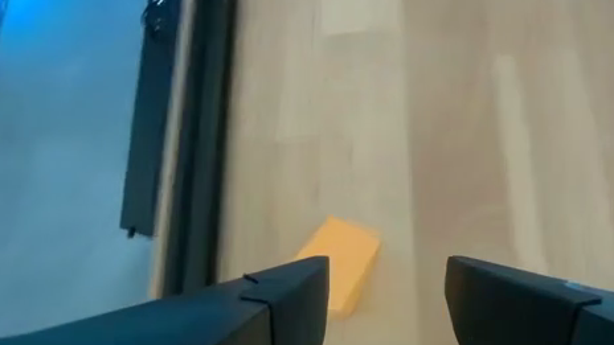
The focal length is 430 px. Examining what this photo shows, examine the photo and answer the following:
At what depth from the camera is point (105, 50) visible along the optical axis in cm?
146.4

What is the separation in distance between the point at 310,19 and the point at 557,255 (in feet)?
0.633

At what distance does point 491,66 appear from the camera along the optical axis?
0.229 m

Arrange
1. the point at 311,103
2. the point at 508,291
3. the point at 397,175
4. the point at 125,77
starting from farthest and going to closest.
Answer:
the point at 125,77, the point at 311,103, the point at 397,175, the point at 508,291

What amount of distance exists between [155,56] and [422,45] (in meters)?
0.623

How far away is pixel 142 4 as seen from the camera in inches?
59.16

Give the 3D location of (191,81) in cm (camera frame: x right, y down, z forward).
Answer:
(-6.3, -5.0, 24.9)

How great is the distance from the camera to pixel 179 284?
0.209 m

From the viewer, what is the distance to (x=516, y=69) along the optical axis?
0.224 meters

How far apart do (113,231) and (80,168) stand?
0.793ft

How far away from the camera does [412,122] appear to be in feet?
0.746

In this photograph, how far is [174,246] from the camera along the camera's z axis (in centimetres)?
21.5

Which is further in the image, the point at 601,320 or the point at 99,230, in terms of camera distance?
the point at 99,230

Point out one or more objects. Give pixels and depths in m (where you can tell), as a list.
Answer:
- orange block (336,263)
- black frame rail (195,118): 0.242 m

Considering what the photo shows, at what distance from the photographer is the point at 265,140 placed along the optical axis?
24.4 centimetres

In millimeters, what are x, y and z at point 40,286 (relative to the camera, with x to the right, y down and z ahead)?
(-704, 304, 1186)

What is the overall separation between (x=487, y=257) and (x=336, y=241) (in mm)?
72

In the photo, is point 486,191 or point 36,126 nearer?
point 486,191
